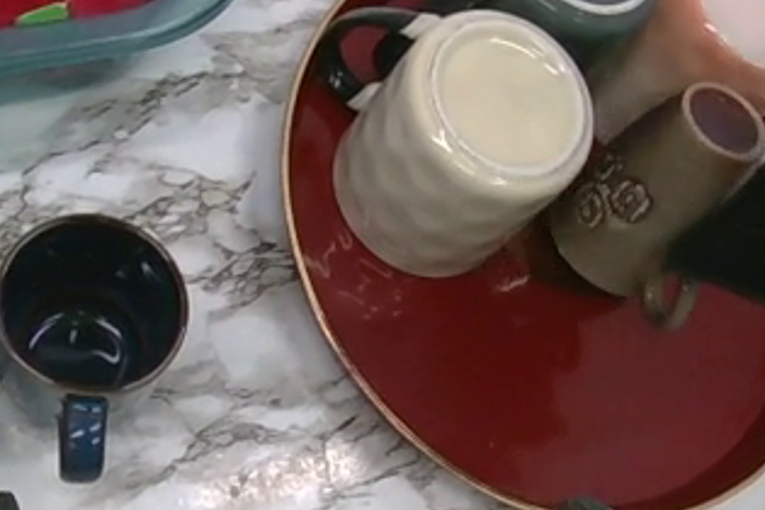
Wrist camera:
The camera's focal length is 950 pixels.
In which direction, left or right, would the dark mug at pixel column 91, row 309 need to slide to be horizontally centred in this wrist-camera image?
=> right
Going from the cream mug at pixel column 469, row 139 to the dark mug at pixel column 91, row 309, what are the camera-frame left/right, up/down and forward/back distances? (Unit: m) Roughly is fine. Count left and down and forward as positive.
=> +0.15, +0.06, +0.01
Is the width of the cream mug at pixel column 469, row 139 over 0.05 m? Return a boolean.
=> true
